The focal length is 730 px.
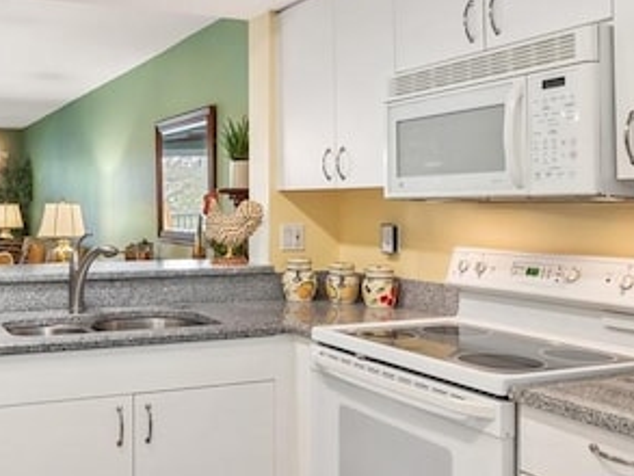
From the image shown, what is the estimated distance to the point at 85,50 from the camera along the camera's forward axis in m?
4.84

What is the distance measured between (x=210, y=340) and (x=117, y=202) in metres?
3.95

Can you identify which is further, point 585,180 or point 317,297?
point 317,297

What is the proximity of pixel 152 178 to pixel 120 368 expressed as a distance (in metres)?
3.21

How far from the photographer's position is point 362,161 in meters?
2.55

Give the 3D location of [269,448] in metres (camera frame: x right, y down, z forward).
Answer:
(-0.16, 0.68, 2.41)

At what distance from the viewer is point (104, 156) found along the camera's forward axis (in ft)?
20.3

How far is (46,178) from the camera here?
8181 millimetres

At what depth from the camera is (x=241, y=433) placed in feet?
7.70

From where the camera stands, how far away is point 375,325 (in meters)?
2.31

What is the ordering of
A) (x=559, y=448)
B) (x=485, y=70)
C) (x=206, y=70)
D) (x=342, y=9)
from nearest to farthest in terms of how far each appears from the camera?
(x=559, y=448), (x=485, y=70), (x=342, y=9), (x=206, y=70)

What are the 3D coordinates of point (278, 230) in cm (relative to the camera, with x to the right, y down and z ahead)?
(-17, -3, 301)

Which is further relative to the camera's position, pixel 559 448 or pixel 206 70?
pixel 206 70

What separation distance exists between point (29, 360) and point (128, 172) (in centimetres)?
385

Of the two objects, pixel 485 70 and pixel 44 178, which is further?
pixel 44 178

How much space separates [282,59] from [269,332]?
1.16 meters

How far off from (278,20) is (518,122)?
1367 millimetres

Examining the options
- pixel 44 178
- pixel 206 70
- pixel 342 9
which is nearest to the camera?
pixel 342 9

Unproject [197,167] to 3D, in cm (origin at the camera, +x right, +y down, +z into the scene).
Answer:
(-74, -44, 445)

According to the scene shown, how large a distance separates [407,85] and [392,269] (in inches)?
33.2

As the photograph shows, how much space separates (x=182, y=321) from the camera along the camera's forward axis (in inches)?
104

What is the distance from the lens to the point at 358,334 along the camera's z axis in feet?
7.20

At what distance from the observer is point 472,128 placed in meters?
2.03
